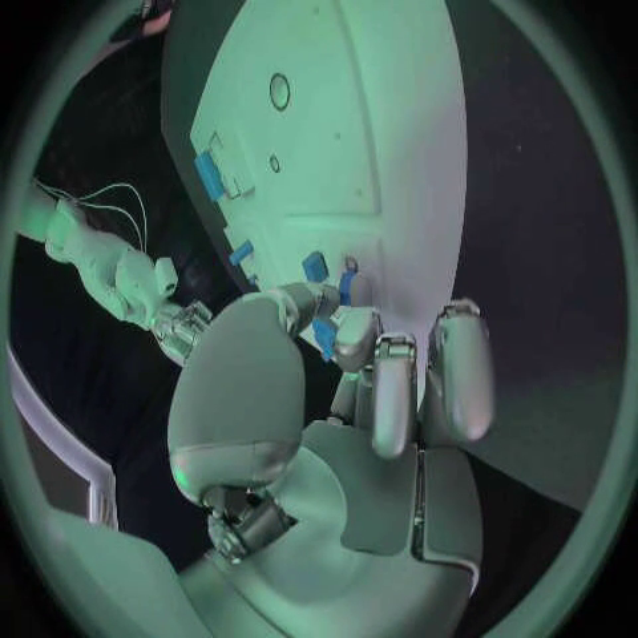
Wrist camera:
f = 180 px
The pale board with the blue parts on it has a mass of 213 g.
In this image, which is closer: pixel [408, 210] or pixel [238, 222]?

Pixel [408, 210]

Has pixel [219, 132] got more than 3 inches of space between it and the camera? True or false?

True

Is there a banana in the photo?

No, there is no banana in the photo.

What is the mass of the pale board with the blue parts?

213 g

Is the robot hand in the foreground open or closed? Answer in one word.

Closed

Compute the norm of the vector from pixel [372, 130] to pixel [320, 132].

1.4 inches

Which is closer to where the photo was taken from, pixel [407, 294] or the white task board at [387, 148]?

The white task board at [387, 148]

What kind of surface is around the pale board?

The pale board is surrounded by a dark, plain surface.

